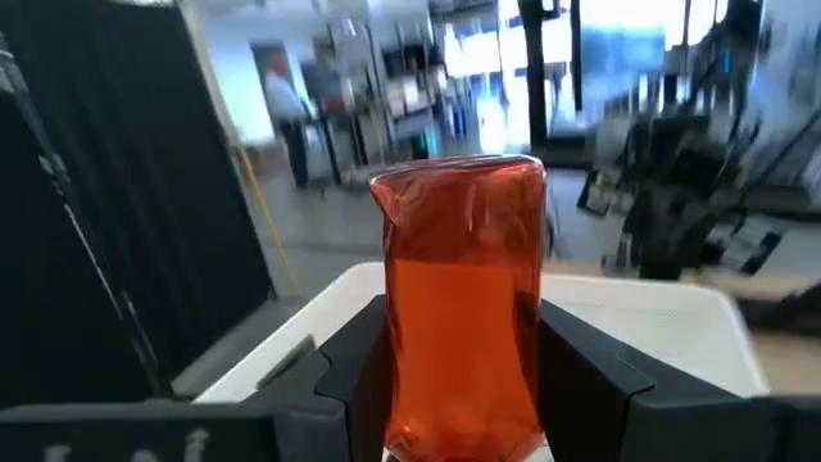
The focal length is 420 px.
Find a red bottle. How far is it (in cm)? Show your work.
Location: (463, 203)
Edge pixels: (390, 311), (537, 307)
Apparent size = √((537 - 390)² + (311 - 307)²) = 147 px
Actual size ≈ 3.0 cm
Distance from the camera = focal length × actual size / apparent size = 420 × 3.0 / 147 = 8.6 cm
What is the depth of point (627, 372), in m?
0.064
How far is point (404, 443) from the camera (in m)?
0.087
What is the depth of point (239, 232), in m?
2.224
